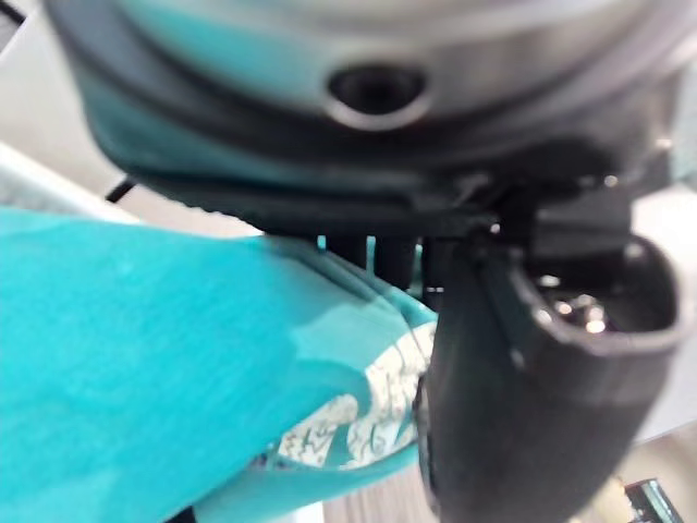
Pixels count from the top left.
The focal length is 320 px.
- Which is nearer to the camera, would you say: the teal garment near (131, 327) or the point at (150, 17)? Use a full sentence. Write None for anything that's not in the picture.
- Of the teal garment near (131, 327) and the point at (150, 17), the shallower in depth is the point at (150, 17).
